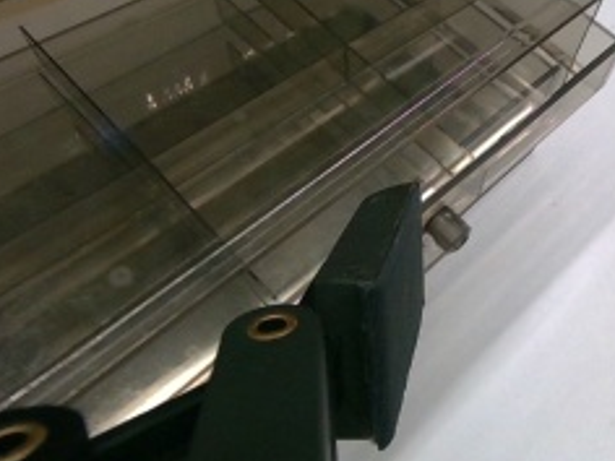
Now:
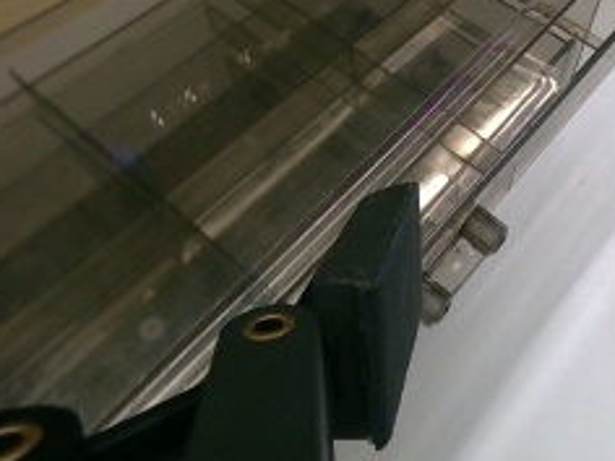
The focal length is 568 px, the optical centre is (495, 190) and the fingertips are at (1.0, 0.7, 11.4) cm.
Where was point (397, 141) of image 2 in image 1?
[374, 135]
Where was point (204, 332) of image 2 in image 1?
[171, 284]
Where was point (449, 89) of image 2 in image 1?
[431, 93]
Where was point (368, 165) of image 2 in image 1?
[345, 153]
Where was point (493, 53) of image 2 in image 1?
[478, 66]
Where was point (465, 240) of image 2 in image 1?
[429, 235]
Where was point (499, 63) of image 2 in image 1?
[481, 76]
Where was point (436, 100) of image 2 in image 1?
[417, 101]
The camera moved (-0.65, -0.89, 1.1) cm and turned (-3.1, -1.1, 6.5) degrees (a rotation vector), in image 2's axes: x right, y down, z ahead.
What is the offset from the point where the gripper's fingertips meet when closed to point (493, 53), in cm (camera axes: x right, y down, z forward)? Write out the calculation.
In image 1: (478, 66)
Lens distortion: small
With the camera's turn undone = (478, 66) rotated by (3.1, 1.1, -6.5) degrees = (473, 36)
Shift in x = 473 - 493 = -20 px
Pixels from centre = 473 - 495 = -22 px
Depth = (focal length × move right - pixels from centre × move ahead) / shift = (568 × (-0.65) - (-22) × 1.1) / (-20) = (-369.2 - (-24.2)) / (-20) = -345 / (-20) = 17.2 cm
Right of the camera = (x - centre x) × depth / focal length = (493 - 495) × 17.2 / 568 = -0.1 cm
Down from the camera = (y - centre y) × depth / focal length = (53 - 190) × 17.2 / 568 = -4.1 cm
From the fingertips = (right, down, depth) - fingertips = (-0.1, -4.1, 17.2) - (1.0, 0.7, 11.4) = (-1.1, -4.8, 5.8) cm
Between the fingers? no
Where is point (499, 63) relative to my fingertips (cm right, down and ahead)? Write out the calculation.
In image 1: (481, 76)
Lens distortion: small
With the camera's turn undone = (481, 76) rotated by (3.1, 1.1, -6.5) degrees = (477, 46)
Shift in x = 477 - 499 = -22 px
Pixels from centre = 477 - 495 = -18 px
Depth = (focal length × move right - pixels from centre × move ahead) / shift = (568 × (-0.65) - (-18) × 1.1) / (-22) = (-369.2 - (-19.8)) / (-22) = -349.4 / (-22) = 15.9 cm
Right of the camera = (x - centre x) × depth / focal length = (499 - 495) × 15.9 / 568 = 0.1 cm
Down from the camera = (y - centre y) × depth / focal length = (63 - 190) × 15.9 / 568 = -3.6 cm
From the fingertips = (right, down, depth) - fingertips = (0.1, -3.6, 15.9) - (1.0, 0.7, 11.4) = (-0.9, -4.3, 4.5) cm
Between the fingers? no
